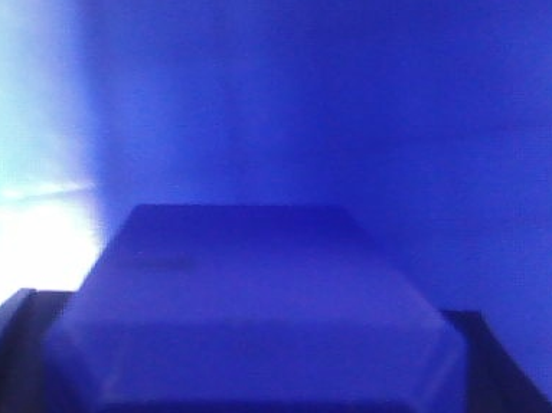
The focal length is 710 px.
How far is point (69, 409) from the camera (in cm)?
7.1
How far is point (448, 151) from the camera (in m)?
0.197
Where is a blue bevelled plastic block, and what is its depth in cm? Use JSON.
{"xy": [255, 387], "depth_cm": 6.9}
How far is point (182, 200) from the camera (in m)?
0.197
